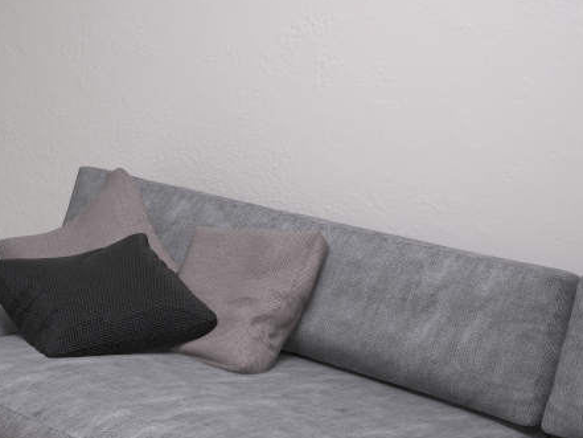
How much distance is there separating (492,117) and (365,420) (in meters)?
0.88

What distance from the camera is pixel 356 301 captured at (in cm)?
259

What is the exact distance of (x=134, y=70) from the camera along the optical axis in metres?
3.49

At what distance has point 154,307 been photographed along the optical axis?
2526mm

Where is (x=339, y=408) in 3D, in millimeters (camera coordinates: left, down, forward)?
(-95, 377, 2320)

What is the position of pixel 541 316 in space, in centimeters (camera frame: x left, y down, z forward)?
(-50, 20, 237)

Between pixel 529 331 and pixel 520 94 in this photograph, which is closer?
pixel 529 331

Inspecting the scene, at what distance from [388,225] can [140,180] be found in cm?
67

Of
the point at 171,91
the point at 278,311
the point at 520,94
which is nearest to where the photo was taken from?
the point at 278,311

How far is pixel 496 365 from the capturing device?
7.83ft

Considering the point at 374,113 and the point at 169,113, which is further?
the point at 169,113

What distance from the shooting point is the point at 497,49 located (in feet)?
9.13

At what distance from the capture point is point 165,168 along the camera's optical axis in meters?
3.43

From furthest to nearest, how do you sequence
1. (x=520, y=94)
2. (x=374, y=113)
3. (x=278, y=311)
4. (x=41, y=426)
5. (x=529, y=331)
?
(x=374, y=113) > (x=520, y=94) > (x=278, y=311) > (x=529, y=331) > (x=41, y=426)

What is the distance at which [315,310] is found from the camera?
264 centimetres

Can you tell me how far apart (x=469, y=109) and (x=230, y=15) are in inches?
30.9

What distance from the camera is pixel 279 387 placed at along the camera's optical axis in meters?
2.41

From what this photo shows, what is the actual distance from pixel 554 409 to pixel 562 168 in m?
0.62

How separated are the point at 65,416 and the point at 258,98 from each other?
1334mm

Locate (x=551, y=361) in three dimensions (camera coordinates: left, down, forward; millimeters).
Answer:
(-527, 290, 2378)

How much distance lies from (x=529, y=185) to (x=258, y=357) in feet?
2.51

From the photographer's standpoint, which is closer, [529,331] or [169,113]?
[529,331]

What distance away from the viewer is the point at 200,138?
132 inches
